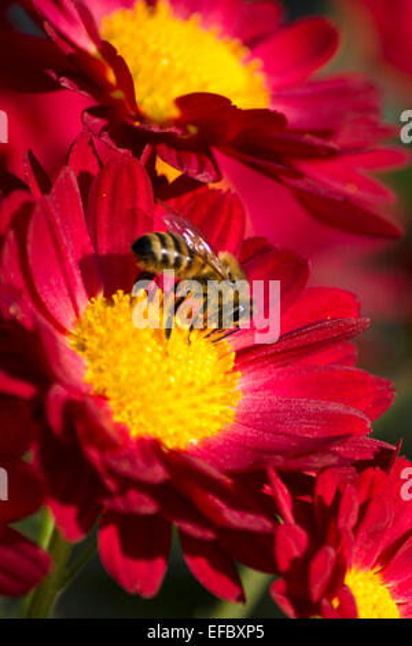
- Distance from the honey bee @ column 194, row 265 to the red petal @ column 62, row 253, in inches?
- ~0.5 in
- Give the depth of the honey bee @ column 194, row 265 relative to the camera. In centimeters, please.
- ~14.8 cm
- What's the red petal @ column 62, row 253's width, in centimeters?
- ~0.7 cm
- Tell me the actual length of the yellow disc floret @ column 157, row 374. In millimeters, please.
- ~19 mm
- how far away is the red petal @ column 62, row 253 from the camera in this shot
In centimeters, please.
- ~14.9 cm
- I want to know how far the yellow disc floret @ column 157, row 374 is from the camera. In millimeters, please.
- ~152 mm
